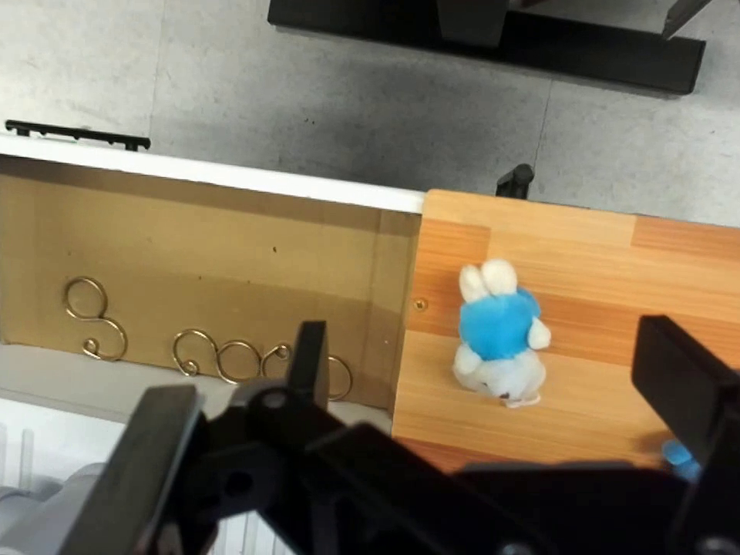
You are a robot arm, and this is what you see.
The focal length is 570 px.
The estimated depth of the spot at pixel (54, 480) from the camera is 35.9 cm.
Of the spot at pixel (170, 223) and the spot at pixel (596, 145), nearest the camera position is the spot at pixel (170, 223).
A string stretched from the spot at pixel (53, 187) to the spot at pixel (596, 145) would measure 71.8 cm.
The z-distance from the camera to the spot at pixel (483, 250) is 29.4 cm.
